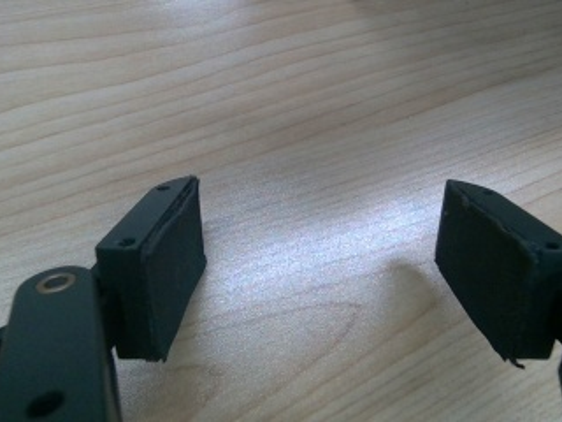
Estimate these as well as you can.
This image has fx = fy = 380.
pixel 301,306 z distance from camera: 103 mm
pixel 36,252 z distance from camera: 105 mm
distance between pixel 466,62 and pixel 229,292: 133 mm
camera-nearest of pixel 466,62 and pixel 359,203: pixel 359,203
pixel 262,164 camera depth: 123 mm
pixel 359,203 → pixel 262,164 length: 33 mm
